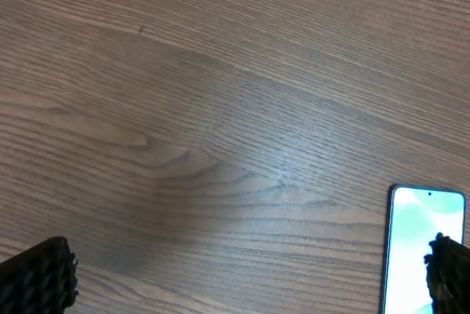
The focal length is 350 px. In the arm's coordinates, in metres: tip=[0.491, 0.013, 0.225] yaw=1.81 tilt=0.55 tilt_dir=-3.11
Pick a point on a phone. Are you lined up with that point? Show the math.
Phone: at (425, 208)
Going straight down, the gripper lands at: (210, 192)
Error right in the picture ~ 0.204 m
Error up in the picture ~ -0.016 m
Picture right, in the arm's axes = (cos(yaw), sin(yaw)) = (cos(1.81), sin(1.81)) = (-0.237, 0.972)
Picture up, in the arm's axes = (-sin(yaw), cos(yaw)) = (-0.972, -0.237)
Move = error right * picture right + error up * picture up = 0.204 * (-0.237, 0.972) + (-0.016) * (-0.972, -0.237) = (-0.033, 0.202) m
Goal = tip + move = (0.491, 0.013) + (-0.033, 0.202) = (0.458, 0.215) m
Length of the move = sqrt((-0.033)**2 + 0.202**2) = 0.205 m
Lined up (within 0.02 m)? 0.205 >= 0.02, so no
